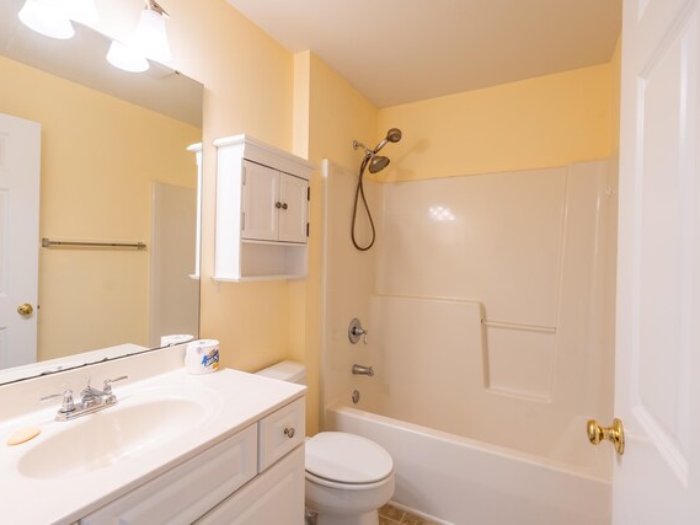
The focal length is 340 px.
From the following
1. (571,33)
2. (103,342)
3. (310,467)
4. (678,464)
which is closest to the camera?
(678,464)

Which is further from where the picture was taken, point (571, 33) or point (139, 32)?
point (571, 33)

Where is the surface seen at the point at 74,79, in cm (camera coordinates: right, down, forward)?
(-83, -55, 104)

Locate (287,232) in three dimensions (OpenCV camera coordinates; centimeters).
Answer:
(-29, -14, 160)

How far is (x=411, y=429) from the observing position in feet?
5.22

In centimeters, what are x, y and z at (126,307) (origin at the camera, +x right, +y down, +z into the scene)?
(-76, 15, 116)

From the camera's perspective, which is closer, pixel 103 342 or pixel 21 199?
pixel 21 199

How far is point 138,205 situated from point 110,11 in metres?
0.62

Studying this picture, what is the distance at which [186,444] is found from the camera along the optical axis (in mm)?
777

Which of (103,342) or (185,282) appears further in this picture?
(185,282)

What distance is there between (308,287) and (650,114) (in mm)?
1511

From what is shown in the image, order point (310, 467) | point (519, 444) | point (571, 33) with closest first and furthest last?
point (310, 467)
point (571, 33)
point (519, 444)

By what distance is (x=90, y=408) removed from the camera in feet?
3.06

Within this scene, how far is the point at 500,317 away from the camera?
208 cm

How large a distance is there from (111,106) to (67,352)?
78cm

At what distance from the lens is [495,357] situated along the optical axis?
2.07 meters

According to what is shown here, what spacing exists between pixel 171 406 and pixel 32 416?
33 cm

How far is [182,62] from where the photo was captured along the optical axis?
4.33ft

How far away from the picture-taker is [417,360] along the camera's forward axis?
2.23 m

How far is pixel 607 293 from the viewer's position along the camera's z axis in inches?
68.2

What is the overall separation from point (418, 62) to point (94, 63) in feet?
5.08

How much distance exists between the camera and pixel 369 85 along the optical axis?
7.17 feet

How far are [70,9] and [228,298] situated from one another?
42.3 inches
